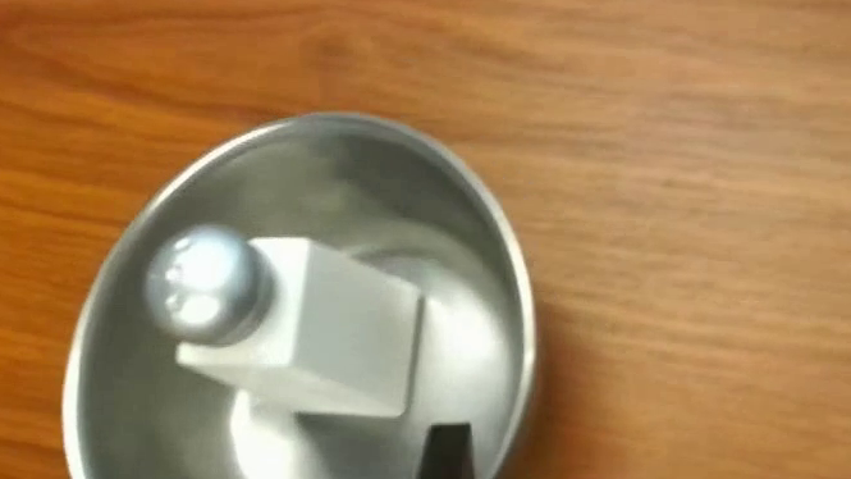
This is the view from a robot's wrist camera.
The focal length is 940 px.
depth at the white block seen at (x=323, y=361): 21 centimetres.
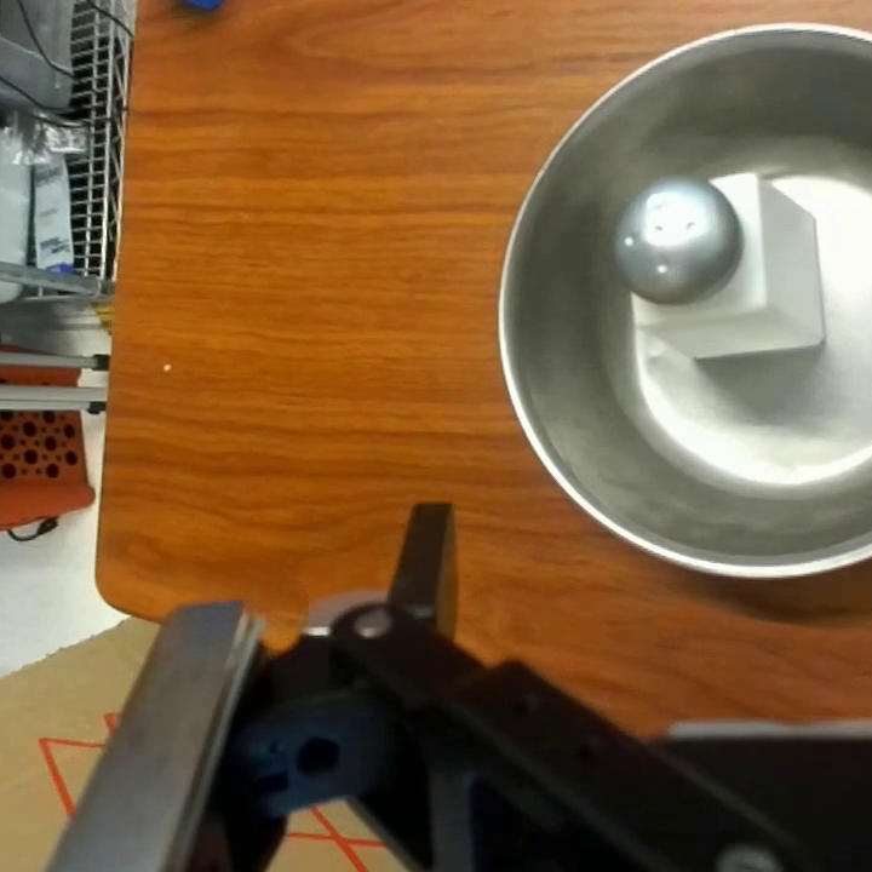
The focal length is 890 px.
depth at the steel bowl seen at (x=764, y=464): 24 centimetres.
